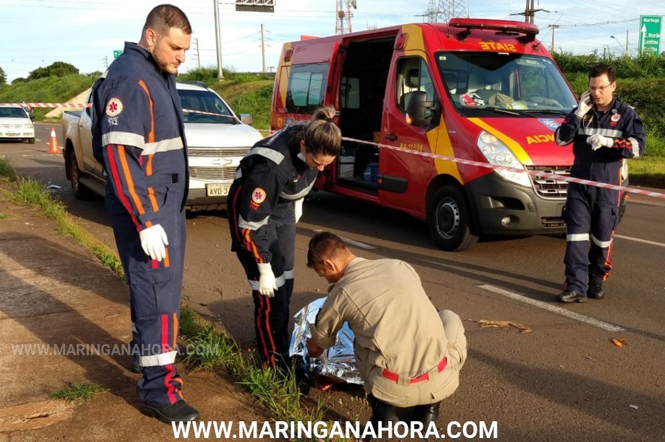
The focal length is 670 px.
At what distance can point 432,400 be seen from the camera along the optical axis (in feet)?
10.3

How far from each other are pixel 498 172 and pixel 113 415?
170 inches

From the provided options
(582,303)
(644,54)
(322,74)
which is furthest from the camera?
(644,54)

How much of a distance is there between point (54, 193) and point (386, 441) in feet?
30.7

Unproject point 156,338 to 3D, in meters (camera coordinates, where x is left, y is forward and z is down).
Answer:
(0.85, 3.24, 0.57)

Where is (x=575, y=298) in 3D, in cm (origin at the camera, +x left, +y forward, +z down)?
(-195, 538, 63)

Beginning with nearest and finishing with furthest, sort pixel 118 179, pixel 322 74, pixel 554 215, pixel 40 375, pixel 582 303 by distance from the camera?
pixel 118 179
pixel 40 375
pixel 582 303
pixel 554 215
pixel 322 74

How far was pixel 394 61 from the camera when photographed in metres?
7.79

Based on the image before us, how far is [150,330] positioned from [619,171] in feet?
12.9

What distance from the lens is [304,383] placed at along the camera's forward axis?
11.9 ft

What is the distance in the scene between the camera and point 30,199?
8758mm

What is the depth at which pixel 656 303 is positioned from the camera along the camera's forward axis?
5359mm

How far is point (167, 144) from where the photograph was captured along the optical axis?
10.5ft

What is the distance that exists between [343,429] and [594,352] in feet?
6.49

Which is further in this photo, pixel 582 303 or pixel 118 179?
pixel 582 303

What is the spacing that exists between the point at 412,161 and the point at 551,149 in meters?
1.54

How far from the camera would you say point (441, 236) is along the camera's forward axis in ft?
23.2

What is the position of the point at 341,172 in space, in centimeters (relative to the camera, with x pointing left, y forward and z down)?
(-13, 904, -66)

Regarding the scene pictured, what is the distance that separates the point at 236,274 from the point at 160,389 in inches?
120

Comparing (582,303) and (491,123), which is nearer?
(582,303)

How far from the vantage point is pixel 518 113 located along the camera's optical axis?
6.99 meters

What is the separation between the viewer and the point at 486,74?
289 inches

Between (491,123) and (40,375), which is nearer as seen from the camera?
(40,375)
